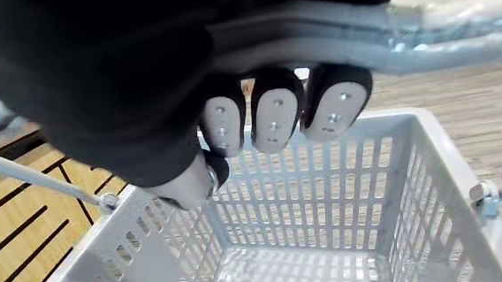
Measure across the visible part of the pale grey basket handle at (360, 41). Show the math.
Actual size ≈ 1.4 cm
Edges: (359, 6), (362, 67)
Size in the image = √((362 − 359)² + (67 − 6)²) = 61 px
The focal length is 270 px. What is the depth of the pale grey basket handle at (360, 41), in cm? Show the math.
Distance from the camera = focal length × actual size ÷ size in the image = 270 × 1.4 ÷ 61 = 6.2 cm
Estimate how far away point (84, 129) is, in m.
0.06
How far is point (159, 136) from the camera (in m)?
0.07
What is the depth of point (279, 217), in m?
0.36
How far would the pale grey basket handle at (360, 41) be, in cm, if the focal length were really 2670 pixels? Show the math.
Distance from the camera = focal length × actual size ÷ size in the image = 2670 × 1.4 ÷ 61 = 61.3 cm
